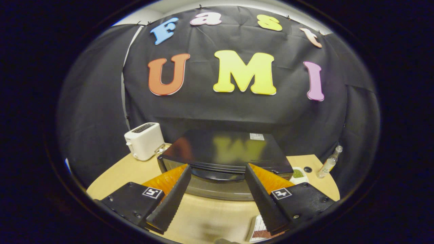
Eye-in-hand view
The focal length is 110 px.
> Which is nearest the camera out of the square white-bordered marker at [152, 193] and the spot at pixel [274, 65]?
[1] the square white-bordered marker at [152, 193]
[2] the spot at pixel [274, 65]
1
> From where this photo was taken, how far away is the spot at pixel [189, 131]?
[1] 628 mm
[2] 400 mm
2
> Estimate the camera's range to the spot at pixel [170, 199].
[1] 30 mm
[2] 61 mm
2
